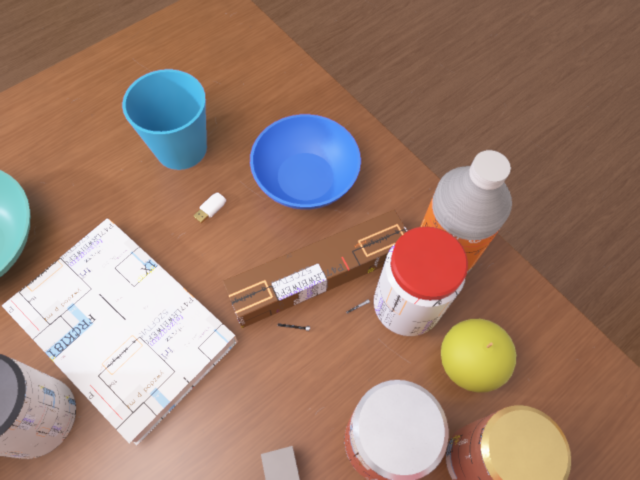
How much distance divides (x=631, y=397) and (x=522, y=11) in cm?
165.7

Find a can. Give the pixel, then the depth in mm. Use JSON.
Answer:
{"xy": [396, 432], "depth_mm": 410}

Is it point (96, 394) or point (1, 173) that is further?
point (1, 173)

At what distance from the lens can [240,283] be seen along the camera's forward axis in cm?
53.6

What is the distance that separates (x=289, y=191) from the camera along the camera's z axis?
2.039 ft

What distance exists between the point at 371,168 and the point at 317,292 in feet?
0.570

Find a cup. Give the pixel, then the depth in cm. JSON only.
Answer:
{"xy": [169, 111], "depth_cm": 63.2}

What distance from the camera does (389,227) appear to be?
1.858ft

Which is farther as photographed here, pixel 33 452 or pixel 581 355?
pixel 581 355

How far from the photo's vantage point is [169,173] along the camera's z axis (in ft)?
2.078

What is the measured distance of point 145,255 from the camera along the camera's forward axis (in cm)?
56.1

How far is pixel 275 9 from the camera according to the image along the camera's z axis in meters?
1.823

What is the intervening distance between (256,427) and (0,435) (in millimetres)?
212

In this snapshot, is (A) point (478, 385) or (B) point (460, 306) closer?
(A) point (478, 385)

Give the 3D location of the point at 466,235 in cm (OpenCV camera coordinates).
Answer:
(13.1, -0.4, 48.2)

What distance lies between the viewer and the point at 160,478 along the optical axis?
0.493 m

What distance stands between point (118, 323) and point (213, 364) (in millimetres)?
101

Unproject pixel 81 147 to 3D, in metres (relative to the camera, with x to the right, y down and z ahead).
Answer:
(-0.287, -0.111, 0.647)

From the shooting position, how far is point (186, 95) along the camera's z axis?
24.07 inches
